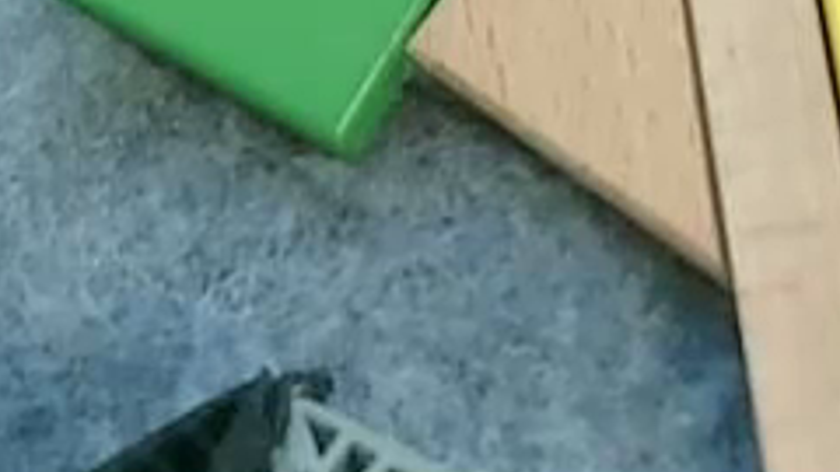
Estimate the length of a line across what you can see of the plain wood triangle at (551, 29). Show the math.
True size: about 2.4 cm
Opposite edges: (410, 52), (684, 9)
Size in pixels = sqrt((684 - 410)^2 + (52 - 9)^2) = 277 px
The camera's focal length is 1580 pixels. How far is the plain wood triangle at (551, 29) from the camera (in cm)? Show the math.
Depth = focal length * true size / size in pixels = 1580 * 2.4 / 277 = 13.7 cm
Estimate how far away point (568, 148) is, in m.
0.137
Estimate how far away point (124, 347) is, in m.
0.154
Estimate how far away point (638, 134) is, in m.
0.135
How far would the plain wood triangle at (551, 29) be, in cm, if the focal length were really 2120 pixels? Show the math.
Depth = focal length * true size / size in pixels = 2120 * 2.4 / 277 = 18.4 cm
